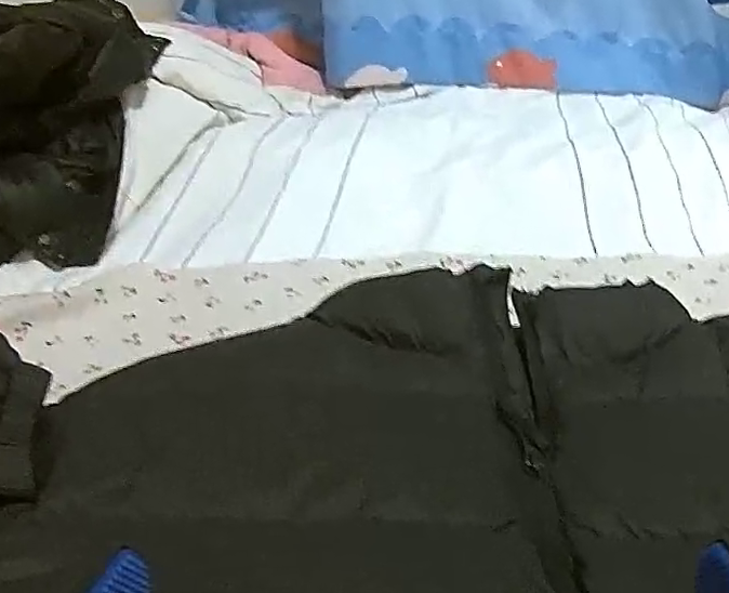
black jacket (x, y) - (374, 505)
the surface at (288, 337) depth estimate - 387 millimeters
